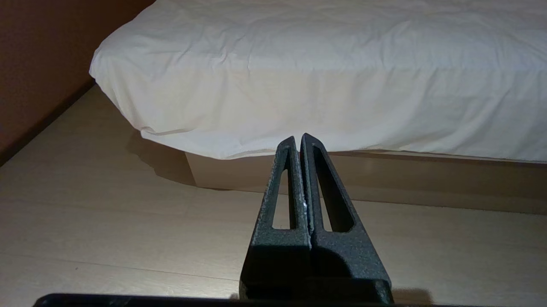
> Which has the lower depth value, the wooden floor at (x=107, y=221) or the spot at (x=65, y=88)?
wooden floor at (x=107, y=221)
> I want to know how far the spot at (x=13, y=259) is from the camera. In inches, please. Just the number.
35.0
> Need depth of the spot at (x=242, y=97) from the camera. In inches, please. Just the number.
26.7
